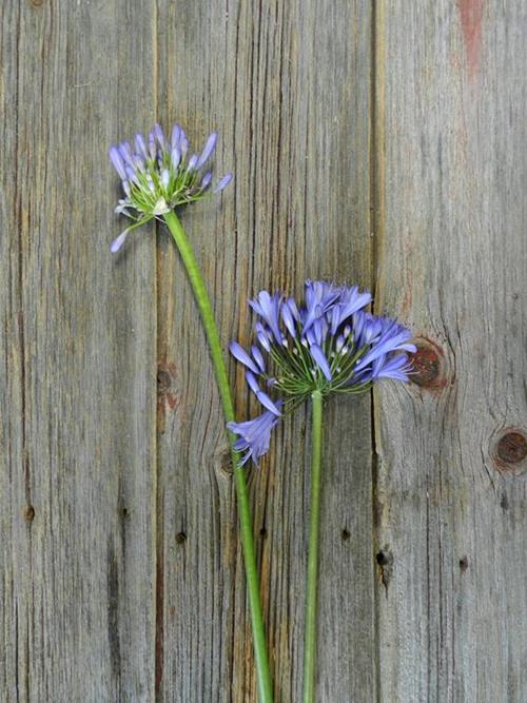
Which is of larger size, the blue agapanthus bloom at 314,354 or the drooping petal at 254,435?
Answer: The blue agapanthus bloom
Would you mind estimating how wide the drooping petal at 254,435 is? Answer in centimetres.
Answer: 2.9 centimetres
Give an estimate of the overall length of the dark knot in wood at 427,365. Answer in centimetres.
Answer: 3.4 centimetres
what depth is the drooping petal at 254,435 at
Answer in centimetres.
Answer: 81.2 centimetres
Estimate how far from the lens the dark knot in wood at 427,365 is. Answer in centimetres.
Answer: 85.1 centimetres
